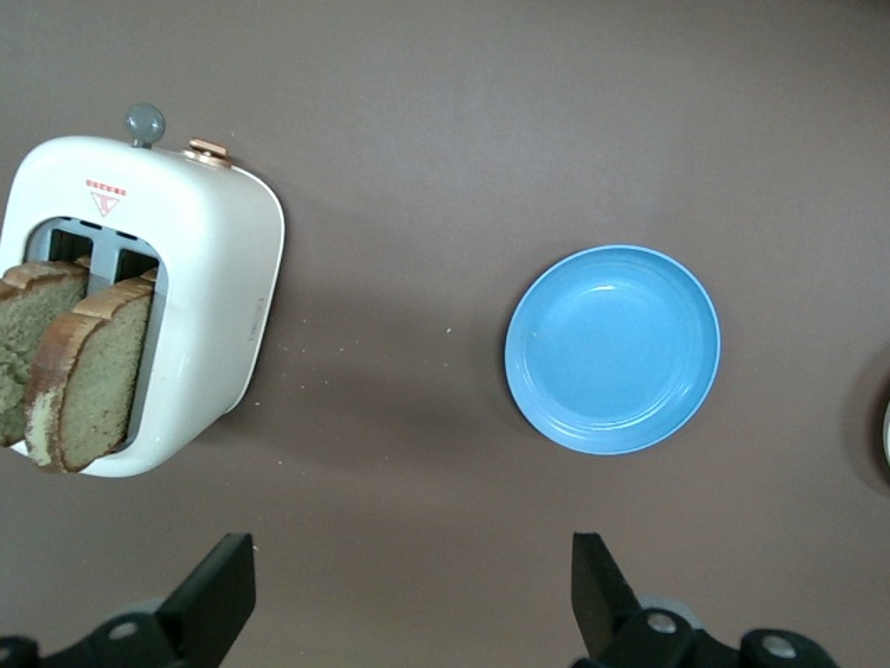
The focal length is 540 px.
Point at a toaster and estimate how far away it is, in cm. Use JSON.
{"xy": [141, 208], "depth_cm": 32.7}
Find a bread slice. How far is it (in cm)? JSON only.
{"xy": [81, 386], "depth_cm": 29.4}
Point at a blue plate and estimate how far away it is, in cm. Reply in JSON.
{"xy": [613, 351], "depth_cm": 51.6}
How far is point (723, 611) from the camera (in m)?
0.589
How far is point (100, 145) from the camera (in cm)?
32.6
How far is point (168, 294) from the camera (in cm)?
33.9
